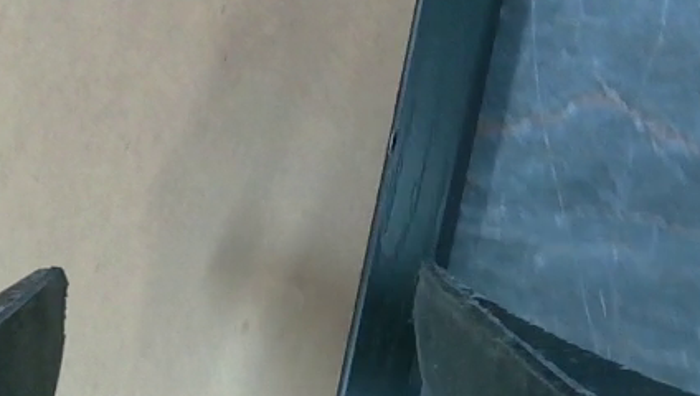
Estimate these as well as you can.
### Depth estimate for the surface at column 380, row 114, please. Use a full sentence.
Relative to the camera, the surface at column 380, row 114 sits at a depth of 0.175 meters.

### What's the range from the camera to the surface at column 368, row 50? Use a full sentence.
In camera coordinates, the surface at column 368, row 50 has a depth of 0.177 meters.

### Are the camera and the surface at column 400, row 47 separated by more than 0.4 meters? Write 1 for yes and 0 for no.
0

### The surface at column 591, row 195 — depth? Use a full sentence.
The z-distance from the camera to the surface at column 591, row 195 is 0.168 meters.

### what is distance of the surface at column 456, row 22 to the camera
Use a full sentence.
Relative to the camera, the surface at column 456, row 22 sits at a depth of 0.170 meters.

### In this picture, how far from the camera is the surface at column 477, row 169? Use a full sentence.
Judging by eye, the surface at column 477, row 169 is 0.175 meters from the camera.

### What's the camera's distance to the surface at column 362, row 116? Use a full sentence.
The camera is separated from the surface at column 362, row 116 by 0.177 meters.

